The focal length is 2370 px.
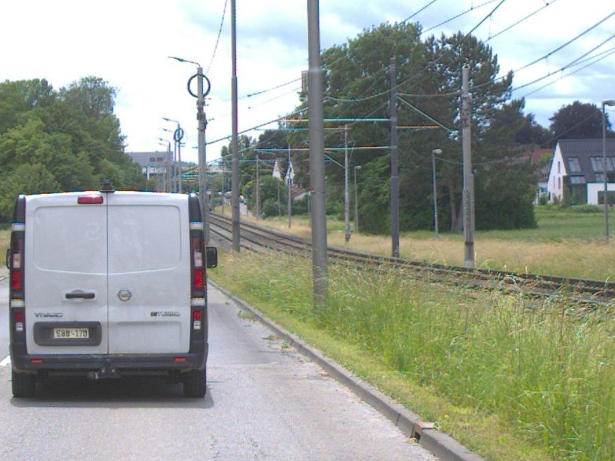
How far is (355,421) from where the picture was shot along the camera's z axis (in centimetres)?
1929

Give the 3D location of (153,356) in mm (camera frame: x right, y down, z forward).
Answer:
(-1364, 1107, 20940)

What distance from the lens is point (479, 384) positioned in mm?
20088

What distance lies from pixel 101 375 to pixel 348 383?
4.32m

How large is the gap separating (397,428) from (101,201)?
3.79 metres

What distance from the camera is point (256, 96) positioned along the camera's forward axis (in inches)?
2683

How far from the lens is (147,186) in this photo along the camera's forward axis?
21261 millimetres

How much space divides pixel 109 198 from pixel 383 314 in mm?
7242

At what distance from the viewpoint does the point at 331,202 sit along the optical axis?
3587cm

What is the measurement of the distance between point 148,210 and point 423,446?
4.66 m

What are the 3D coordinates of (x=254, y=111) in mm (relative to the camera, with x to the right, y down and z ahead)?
(-1537, -3412, 68127)

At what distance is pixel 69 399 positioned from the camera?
21366 mm

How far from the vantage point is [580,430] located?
15.3 meters

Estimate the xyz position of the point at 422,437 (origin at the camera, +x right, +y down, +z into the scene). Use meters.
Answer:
(0.87, 1.56, 17.97)

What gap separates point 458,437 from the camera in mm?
16717

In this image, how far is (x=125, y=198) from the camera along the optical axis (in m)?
21.0
